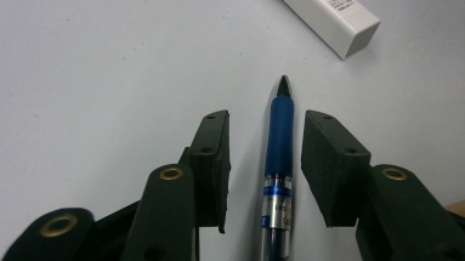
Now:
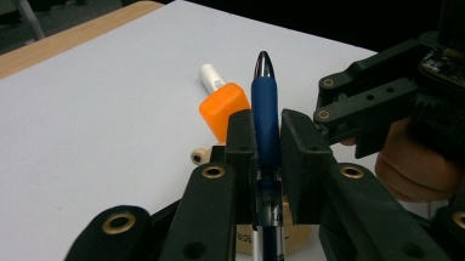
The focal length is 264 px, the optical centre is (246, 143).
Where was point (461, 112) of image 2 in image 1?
out of view
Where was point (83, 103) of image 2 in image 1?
[41, 73]
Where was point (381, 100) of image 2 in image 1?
moved
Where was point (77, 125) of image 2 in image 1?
[44, 128]
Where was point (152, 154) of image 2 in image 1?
hidden
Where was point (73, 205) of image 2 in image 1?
out of view
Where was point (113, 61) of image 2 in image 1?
out of view
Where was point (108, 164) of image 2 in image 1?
hidden
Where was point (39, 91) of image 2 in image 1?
out of view
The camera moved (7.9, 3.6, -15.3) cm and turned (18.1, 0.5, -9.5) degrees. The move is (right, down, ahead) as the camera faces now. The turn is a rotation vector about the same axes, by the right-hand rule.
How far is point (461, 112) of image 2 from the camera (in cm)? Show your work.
Same point in image 1: out of view, so can't triangulate
Estimated depth: about 12.2 cm
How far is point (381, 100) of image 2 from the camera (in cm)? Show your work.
Same point in image 1: it moved, so can't triangulate
Estimated depth: about 12.3 cm
